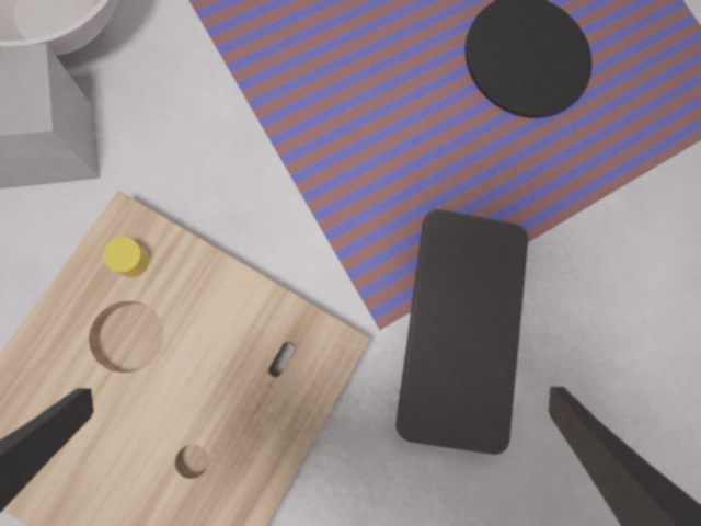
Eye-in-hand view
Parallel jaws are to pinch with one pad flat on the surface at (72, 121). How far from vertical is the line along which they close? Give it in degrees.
90°
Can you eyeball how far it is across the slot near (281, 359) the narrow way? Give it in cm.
0.8 cm
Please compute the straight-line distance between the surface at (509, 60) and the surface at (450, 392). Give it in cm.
23.3 cm
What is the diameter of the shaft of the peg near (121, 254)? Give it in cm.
1.8 cm
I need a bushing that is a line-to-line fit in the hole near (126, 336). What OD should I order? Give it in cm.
3.9 cm
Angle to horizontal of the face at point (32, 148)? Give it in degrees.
90°
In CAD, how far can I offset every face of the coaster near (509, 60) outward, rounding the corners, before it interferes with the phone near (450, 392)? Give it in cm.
8.0 cm
